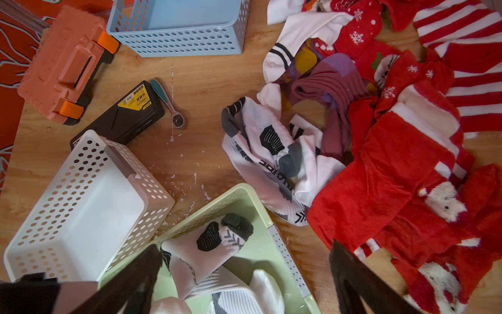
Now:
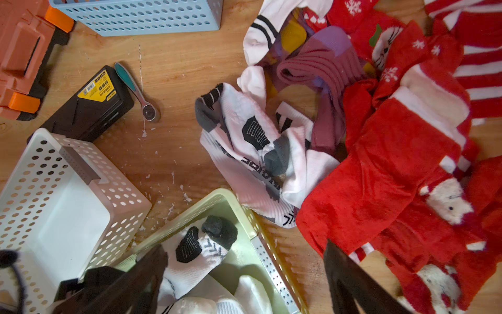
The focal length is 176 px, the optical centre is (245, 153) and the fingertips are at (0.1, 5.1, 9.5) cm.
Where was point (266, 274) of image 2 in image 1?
[280, 269]
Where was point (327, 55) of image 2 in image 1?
[334, 76]
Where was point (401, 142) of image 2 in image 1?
[400, 148]
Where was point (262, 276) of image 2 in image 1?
[275, 272]
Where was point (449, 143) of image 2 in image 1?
[442, 150]
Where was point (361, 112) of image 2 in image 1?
[364, 123]
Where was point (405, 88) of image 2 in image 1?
[402, 103]
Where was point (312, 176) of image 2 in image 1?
[322, 178]
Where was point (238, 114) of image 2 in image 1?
[257, 123]
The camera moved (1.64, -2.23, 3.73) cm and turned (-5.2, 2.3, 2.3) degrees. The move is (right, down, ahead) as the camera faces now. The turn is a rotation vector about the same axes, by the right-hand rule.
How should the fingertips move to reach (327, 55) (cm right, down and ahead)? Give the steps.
Match in image 1: (334, 76)
Lens distortion: small
Corrected for the turn = (334, 76) rotated by (5.2, -2.3, -2.3) degrees = (326, 54)
Disparity in x = 326 - 327 = -1 px, too small to triangulate
Depth by eye: about 21.9 cm
Right of the camera: about 10.2 cm
Down from the camera: about -11.3 cm
From the fingertips = (right, down, depth) - fingertips = (10.2, -11.3, 21.9) - (0.1, 5.1, 9.5) = (10.1, -16.4, 12.4) cm
Between the fingers? no
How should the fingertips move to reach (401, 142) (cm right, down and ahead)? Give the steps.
Match in image 1: (400, 148)
Lens distortion: small
Corrected for the turn = (400, 148) rotated by (5.2, -2.3, -2.3) degrees = (388, 126)
Disparity in y = 126 - 142 = -16 px
Pixels from centre = 126 - 153 = -27 px
Depth = (focal length * move down - pixels from centre * move ahead) / disparity = (176 * (-2.23) - (-27) * 3.73) / (-16) = (-392.48 - (-100.71)) / (-16) = -291.77 / (-16) = 18.2 cm
Right of the camera: about 16.2 cm
Down from the camera: about -1.0 cm
From the fingertips = (right, down, depth) - fingertips = (16.2, -1.0, 18.2) - (0.1, 5.1, 9.5) = (16.1, -6.1, 8.7) cm
Between the fingers? no
